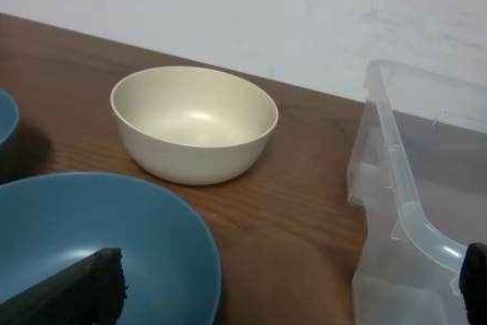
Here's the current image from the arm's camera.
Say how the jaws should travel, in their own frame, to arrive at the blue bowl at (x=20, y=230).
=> 18.2 centimetres to the left / 9.0 centimetres down / 11.7 centimetres forward
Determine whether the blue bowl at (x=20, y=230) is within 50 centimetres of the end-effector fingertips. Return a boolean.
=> true
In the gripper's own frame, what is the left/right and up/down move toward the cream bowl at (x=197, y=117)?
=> 10.9 centimetres to the left / 9.6 centimetres down
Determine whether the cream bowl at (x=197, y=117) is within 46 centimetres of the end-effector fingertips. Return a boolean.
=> true
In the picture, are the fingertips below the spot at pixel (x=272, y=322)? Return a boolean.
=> false
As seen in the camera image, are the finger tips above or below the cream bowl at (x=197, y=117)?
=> below
